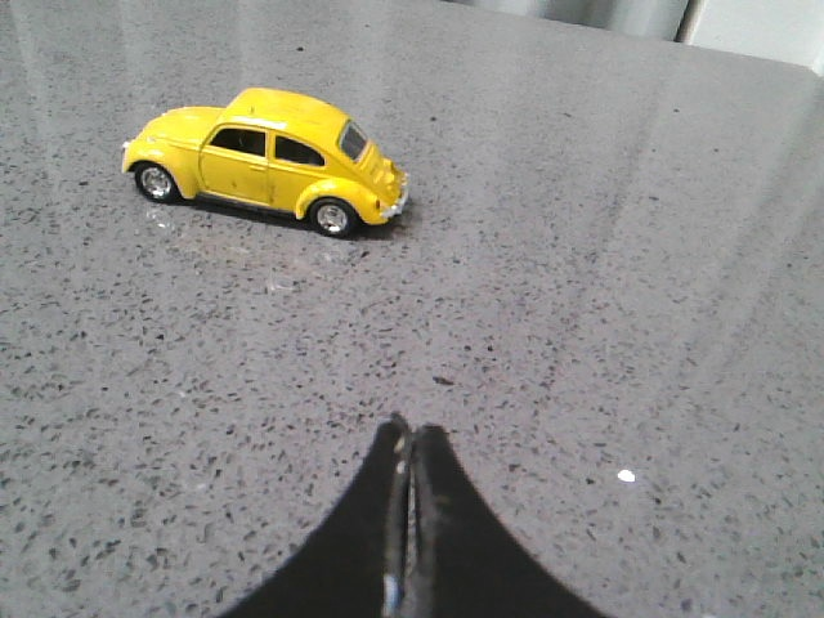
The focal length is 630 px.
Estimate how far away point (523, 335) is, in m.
0.21
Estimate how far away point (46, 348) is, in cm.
18.0
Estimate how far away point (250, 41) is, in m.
0.41
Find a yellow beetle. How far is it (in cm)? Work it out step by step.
Pixel: (281, 151)
Edges: (141, 130), (408, 183)
Apparent size = √((408 − 141)² + (183 − 130)²) = 272 px
Real size ≈ 10.4 cm
Depth = focal length × real size / apparent size = 630 × 10.4 / 272 = 24.1 cm
